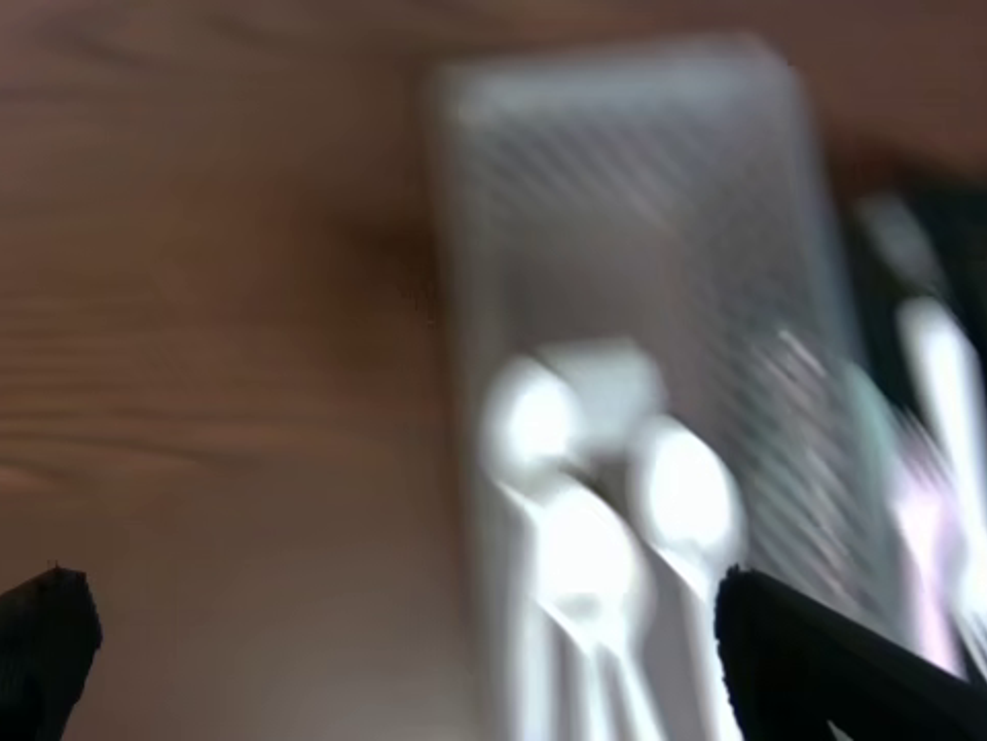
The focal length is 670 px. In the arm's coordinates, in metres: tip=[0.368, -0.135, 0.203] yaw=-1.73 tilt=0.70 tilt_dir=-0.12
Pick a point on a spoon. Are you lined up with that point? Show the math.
Spoon: at (683, 484)
Where the gripper would land if lowered vertically: (408, 561)
Error right in the image: about 0.125 m
Error up in the image: about 0.035 m
Image right, in the arm's axes = (cos(yaw), sin(yaw)) = (cos(-1.73), sin(-1.73)) = (-0.159, -0.987)
Image up, in the arm's axes = (-sin(yaw), cos(yaw)) = (0.987, -0.159)
Move = error right * image right + error up * image up = 0.125 * (-0.159, -0.987) + 0.035 * (0.987, -0.159) = (0.015, -0.129) m
Goal = tip + move = (0.368, -0.135) + (0.015, -0.129) = (0.383, -0.264) m
Length of the move = sqrt(0.015^2 + (-0.129)^2) = 0.130 m
Lined up (within 0.02 m)? 0.130 >= 0.02, so no
